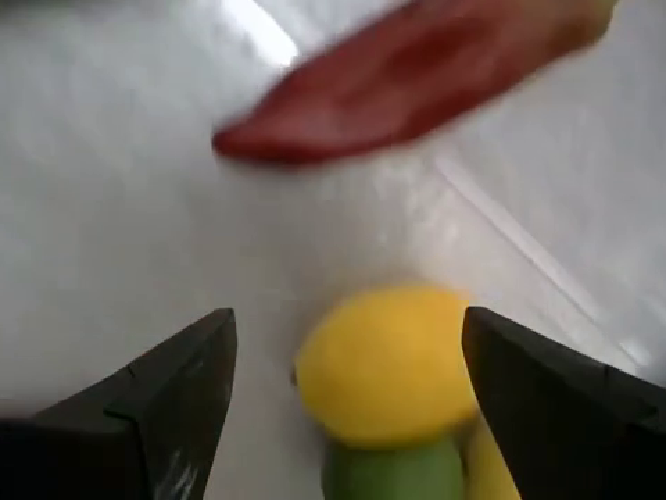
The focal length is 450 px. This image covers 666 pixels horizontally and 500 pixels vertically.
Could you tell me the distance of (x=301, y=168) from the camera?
19.0cm

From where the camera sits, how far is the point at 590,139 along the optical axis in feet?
0.671

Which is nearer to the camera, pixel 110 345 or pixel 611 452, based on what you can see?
pixel 611 452

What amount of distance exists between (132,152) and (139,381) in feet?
0.446

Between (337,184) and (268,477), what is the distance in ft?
0.476

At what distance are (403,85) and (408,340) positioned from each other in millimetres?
92

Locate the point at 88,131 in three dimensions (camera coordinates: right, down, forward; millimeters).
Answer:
(-97, -47, 174)

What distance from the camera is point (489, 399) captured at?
0.095m

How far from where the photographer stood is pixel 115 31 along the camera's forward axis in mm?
168

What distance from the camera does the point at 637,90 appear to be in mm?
203

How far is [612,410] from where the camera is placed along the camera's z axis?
6.3 cm

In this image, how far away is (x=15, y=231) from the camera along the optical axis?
178mm

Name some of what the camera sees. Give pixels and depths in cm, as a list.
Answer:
- yellow fruit (386,364): 15.5 cm

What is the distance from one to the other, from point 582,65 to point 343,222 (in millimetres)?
121

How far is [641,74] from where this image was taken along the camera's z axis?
20.1cm

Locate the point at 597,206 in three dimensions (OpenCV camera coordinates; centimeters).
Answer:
(12.0, -2.0, 21.2)
